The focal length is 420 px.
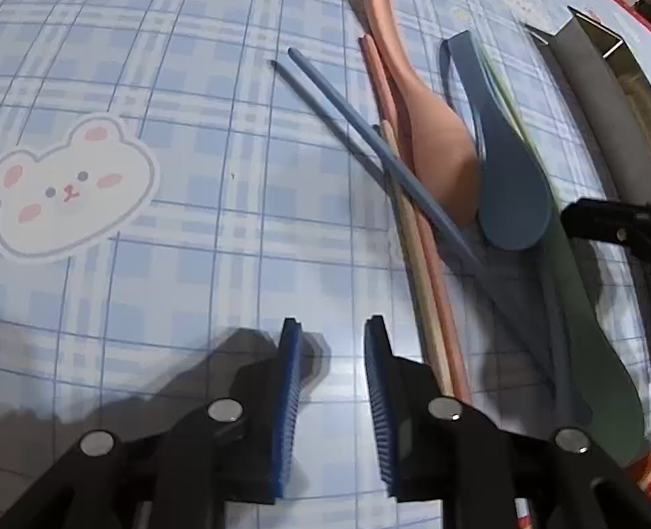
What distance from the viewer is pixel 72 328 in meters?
0.118

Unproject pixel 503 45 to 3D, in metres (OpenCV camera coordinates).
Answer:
(0.129, -0.156, 0.251)

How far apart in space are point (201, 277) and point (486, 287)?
0.118m

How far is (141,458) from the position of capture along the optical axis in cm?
6.7

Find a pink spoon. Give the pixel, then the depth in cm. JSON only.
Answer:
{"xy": [428, 119], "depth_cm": 17.5}

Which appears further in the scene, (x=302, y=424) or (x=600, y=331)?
(x=600, y=331)

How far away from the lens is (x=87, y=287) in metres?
0.123

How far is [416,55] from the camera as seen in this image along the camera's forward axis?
0.211m

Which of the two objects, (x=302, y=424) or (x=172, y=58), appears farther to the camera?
(x=172, y=58)

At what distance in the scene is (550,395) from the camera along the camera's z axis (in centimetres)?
17.3

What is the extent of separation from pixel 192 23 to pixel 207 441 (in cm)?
18.1

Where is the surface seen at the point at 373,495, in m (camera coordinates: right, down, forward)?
(0.017, 0.084, 0.134)

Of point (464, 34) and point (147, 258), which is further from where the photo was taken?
point (464, 34)

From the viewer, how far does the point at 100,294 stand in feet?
0.408

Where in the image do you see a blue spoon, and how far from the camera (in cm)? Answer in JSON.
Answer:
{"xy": [504, 173], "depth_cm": 17.8}

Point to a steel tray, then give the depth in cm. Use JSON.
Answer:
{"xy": [633, 112], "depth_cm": 21.9}

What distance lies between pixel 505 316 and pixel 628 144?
0.178 meters

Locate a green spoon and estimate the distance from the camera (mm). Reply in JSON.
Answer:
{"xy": [597, 336], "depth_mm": 165}

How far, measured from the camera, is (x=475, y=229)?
18.4cm

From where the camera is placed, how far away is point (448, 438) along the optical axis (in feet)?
0.235

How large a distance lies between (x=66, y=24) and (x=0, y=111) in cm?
5.6
